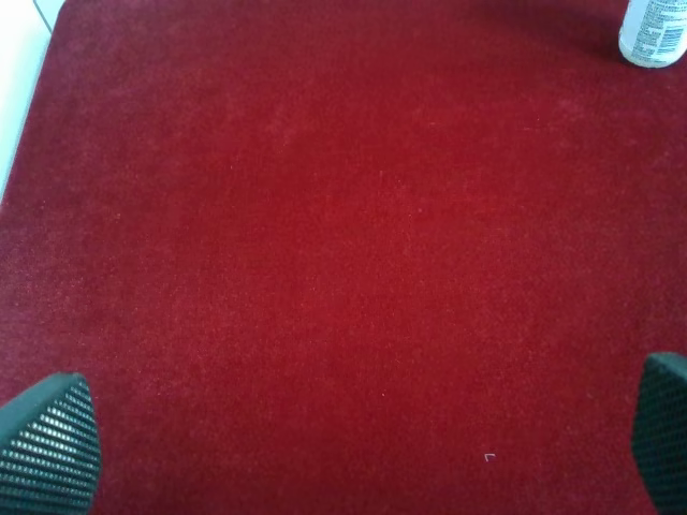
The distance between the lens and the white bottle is 46.8 cm.
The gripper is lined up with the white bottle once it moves 21.7 cm to the right and 2.7 cm up.
